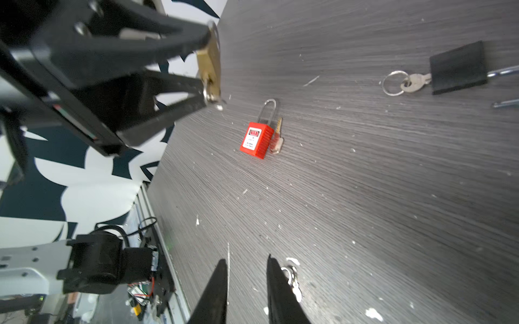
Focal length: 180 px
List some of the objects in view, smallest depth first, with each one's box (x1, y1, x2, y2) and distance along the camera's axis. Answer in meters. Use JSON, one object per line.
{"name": "silver key", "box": [400, 73, 432, 93], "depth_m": 0.161}
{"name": "red padlock", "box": [240, 99, 277, 159], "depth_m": 0.264}

